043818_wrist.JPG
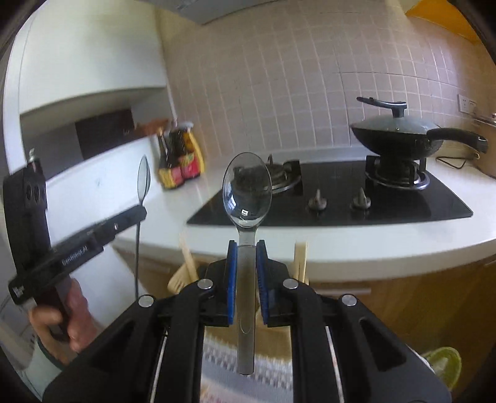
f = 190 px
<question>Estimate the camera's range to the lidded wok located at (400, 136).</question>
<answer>30.3 cm.</answer>
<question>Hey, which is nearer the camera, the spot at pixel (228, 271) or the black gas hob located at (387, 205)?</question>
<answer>The spot at pixel (228, 271).</answer>
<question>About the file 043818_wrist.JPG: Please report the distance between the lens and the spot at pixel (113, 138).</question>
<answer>84.6 cm.</answer>
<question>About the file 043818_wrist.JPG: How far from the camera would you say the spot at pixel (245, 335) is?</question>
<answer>10.0 cm.</answer>
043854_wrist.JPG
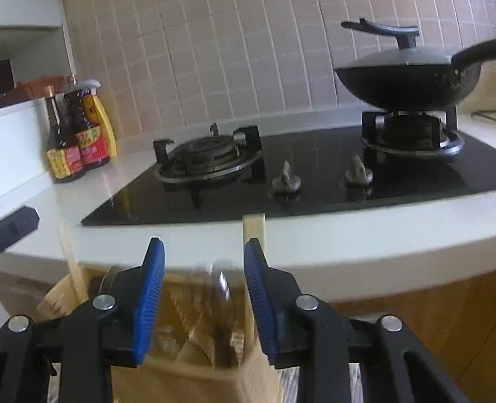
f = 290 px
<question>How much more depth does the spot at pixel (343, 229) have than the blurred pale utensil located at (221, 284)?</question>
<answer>10.4 cm.</answer>
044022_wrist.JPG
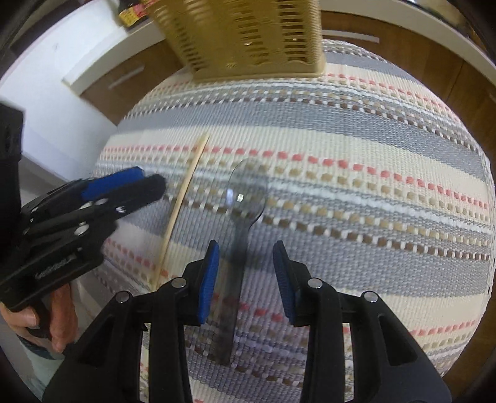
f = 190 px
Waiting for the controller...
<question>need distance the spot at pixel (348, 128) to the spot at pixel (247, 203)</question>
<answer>11.7 cm.</answer>
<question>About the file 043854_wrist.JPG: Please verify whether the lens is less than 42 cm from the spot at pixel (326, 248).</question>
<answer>Yes.</answer>
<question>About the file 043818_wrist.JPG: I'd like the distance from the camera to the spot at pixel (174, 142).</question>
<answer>78.2 cm.</answer>
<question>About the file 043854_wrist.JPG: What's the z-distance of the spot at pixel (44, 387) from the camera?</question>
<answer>5.1 cm.</answer>
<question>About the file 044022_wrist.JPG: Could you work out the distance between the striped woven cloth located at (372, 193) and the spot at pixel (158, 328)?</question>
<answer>15.9 cm.</answer>
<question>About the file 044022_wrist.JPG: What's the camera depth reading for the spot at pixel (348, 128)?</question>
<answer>14.9 cm.</answer>
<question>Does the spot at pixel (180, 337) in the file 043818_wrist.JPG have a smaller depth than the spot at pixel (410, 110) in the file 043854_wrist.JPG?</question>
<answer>Yes.</answer>
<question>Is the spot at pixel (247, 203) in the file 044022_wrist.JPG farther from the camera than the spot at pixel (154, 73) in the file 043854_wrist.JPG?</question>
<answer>No.</answer>
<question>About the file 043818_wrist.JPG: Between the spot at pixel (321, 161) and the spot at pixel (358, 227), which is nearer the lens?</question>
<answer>The spot at pixel (358, 227).</answer>
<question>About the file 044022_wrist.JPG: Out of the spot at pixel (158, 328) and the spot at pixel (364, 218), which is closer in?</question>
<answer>The spot at pixel (158, 328).</answer>
